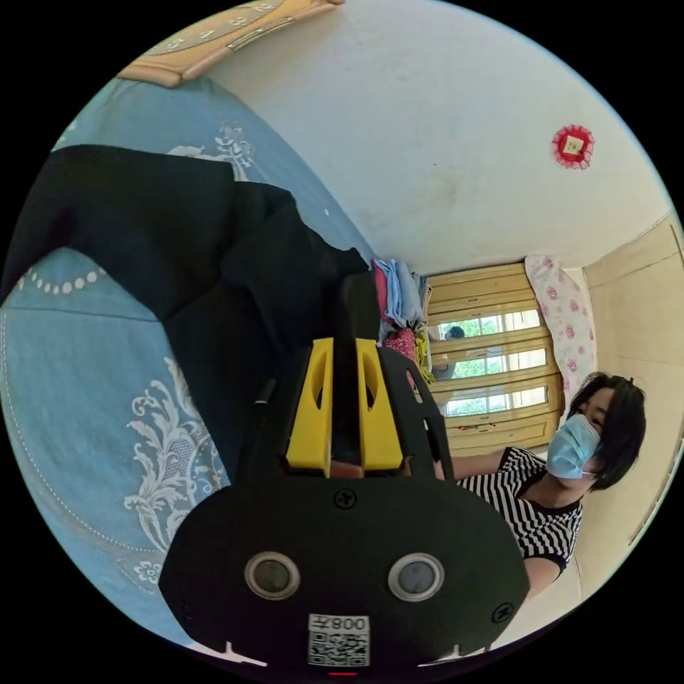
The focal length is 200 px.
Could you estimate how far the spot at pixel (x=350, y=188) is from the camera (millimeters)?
666 mm
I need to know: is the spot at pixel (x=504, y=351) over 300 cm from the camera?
no
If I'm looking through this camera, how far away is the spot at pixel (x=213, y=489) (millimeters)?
177 mm
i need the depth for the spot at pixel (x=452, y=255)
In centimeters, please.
142.7 cm
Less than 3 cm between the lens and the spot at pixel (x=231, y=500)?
no
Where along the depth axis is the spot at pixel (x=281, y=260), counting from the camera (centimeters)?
30.1 cm
